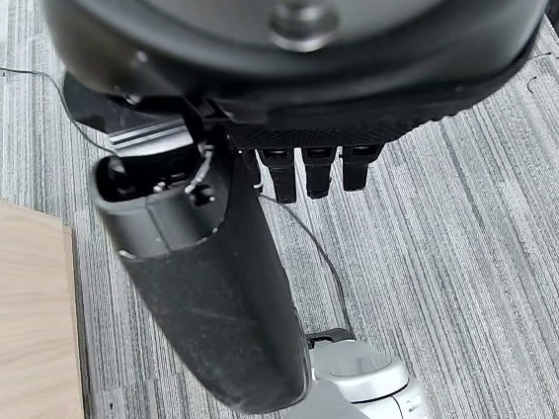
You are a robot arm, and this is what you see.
Out of the spot at (384, 186) and the spot at (38, 145), the one further from the camera is the spot at (38, 145).
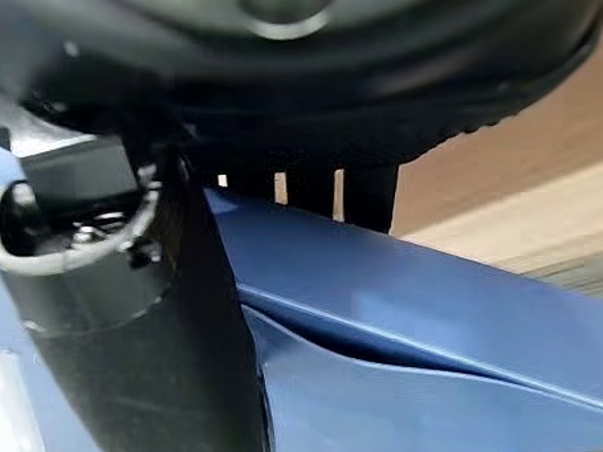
Out of the spot at (113, 427) and the spot at (451, 438), the one further from the camera is the spot at (451, 438).
